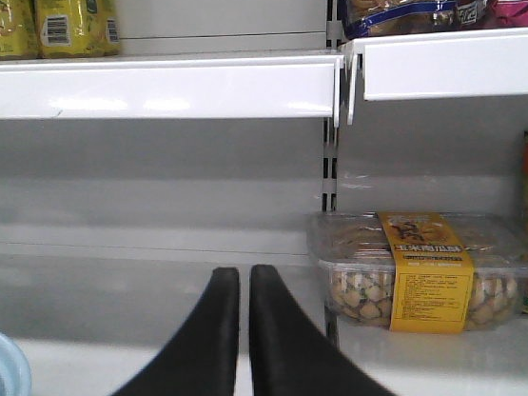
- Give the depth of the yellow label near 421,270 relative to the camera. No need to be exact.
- approx. 47 centimeters
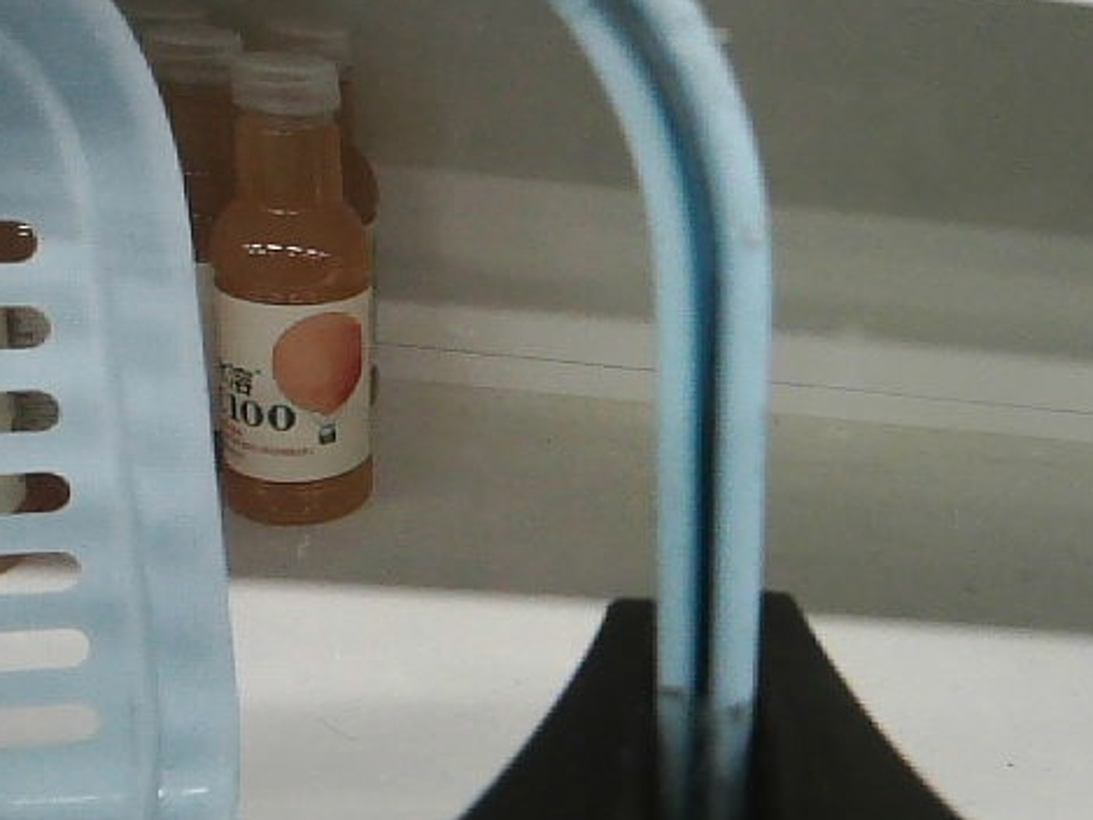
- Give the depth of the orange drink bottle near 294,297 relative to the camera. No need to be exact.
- approx. 45 centimeters
